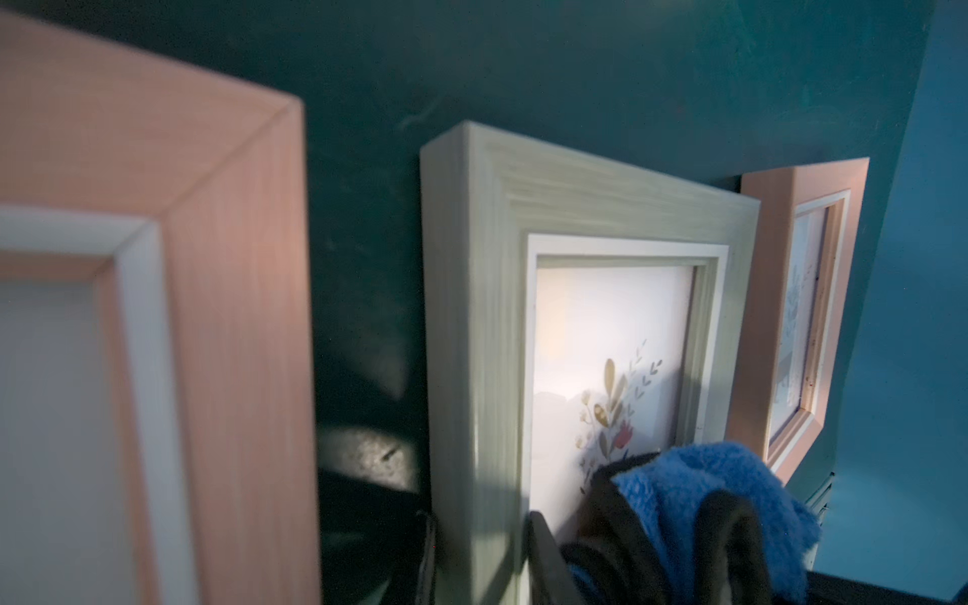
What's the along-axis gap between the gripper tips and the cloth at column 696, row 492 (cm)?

0.7 centimetres

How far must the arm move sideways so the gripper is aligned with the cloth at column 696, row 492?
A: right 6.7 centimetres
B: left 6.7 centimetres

A

